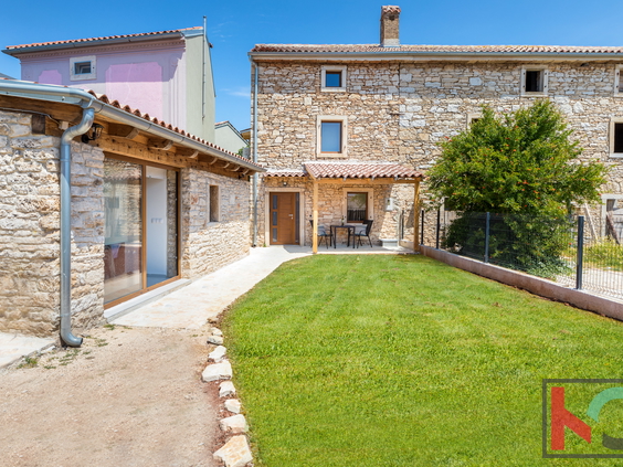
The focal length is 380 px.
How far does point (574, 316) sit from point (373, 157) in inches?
386

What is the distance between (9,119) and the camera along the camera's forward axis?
3835 mm

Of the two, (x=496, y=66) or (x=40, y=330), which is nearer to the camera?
(x=40, y=330)

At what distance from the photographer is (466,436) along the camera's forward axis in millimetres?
2401

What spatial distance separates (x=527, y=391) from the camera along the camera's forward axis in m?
3.00

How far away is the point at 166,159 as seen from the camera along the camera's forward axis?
6.45m

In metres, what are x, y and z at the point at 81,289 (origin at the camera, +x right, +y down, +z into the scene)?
(-2.60, 0.63, 4.24)

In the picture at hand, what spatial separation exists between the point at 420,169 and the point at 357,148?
2.46m

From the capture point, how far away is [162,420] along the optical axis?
8.58 ft

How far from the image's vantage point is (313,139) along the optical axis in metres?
14.0

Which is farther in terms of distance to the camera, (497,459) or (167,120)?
(167,120)

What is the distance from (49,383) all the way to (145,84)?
10902 mm

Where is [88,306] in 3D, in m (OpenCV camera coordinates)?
(-2.59, 0.85, 4.38)

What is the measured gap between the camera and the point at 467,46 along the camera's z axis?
50.0 feet

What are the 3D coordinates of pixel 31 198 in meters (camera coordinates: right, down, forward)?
(-2.89, -0.36, 3.87)

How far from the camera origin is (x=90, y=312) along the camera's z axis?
441 centimetres

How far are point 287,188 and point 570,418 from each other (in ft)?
38.6

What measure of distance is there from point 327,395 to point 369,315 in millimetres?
2342

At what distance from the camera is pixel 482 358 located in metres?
3.68

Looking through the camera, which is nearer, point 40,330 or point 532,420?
point 532,420

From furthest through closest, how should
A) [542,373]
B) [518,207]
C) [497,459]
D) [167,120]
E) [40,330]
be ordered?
[167,120] > [518,207] > [40,330] > [542,373] > [497,459]

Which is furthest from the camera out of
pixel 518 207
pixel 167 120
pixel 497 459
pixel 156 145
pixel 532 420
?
pixel 167 120

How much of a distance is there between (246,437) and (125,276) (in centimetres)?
411
